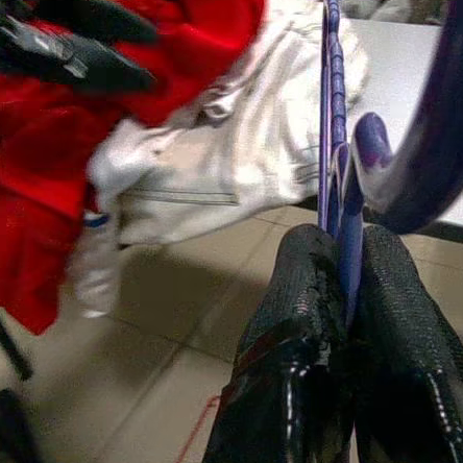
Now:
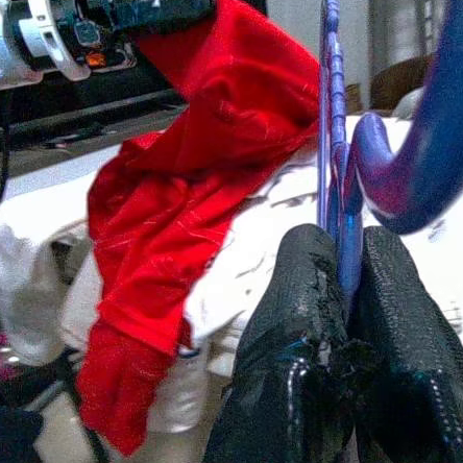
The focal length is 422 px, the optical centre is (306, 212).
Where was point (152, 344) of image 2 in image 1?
[54, 207]
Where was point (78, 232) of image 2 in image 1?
out of view
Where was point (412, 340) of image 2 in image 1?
on the gripper
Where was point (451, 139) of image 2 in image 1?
on the gripper
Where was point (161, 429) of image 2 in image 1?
[74, 308]
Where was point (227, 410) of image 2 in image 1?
on the gripper
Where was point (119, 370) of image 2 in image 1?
[18, 239]
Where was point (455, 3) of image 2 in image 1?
on the gripper
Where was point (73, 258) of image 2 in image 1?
out of view
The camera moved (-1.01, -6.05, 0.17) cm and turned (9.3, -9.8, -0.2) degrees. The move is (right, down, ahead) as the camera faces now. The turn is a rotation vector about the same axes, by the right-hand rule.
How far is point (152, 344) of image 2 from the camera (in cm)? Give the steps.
Match in image 1: (54, 207)
Lens distortion: small
With the camera's turn undone = (54, 207) rotated by (-9.3, 9.8, 0.2) degrees = (142, 273)
Parallax in y = 273 - 344 = -71 px
Pixels from centre = 273 - 212 = 61 px
Depth = (focal length * move down - pixels from centre * move ahead) / parallax = (422 * (-6.05) - 61 * 0.17) / (-71) = (-2553.1 - 10.37) / (-71) = -2563.47 / (-71) = 36.1 cm
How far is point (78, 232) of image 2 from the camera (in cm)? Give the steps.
Match in image 1: out of view, so can't triangulate
Depth ≈ 51.7 cm
